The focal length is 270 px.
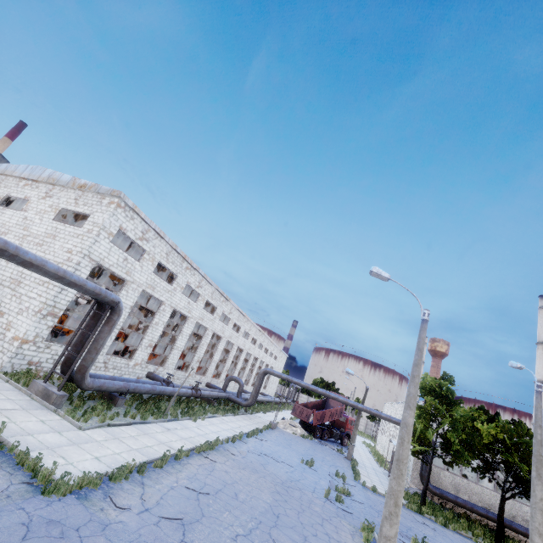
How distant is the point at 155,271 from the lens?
31469mm

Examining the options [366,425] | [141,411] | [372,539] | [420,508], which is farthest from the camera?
[366,425]

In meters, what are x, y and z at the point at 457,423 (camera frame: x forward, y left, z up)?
(21.66, -14.85, -12.15)

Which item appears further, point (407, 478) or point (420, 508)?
point (407, 478)

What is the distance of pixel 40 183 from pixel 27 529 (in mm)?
22128

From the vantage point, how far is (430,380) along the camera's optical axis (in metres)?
22.7

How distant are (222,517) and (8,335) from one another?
14.3 meters

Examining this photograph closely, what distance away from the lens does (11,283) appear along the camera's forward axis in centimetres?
1603

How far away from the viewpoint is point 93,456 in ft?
30.4

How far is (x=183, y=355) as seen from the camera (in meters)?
52.5

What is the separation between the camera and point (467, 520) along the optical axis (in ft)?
71.6

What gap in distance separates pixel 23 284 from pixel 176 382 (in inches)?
662

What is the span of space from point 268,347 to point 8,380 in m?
45.3

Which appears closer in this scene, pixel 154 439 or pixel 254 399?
pixel 154 439

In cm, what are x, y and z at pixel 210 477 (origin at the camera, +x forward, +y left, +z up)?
(1130, 252, -856)

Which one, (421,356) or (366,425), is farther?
(366,425)

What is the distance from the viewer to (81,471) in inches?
323

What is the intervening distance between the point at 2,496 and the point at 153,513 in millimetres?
3591

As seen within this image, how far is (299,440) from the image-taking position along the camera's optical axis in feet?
90.2

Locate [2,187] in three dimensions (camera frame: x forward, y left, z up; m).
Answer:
(20.91, 20.68, 6.50)

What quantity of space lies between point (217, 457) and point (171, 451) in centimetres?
268

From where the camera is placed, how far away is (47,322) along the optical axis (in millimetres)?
14984

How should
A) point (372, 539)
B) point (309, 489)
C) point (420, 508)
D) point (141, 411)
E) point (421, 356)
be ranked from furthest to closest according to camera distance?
1. point (420, 508)
2. point (141, 411)
3. point (309, 489)
4. point (372, 539)
5. point (421, 356)
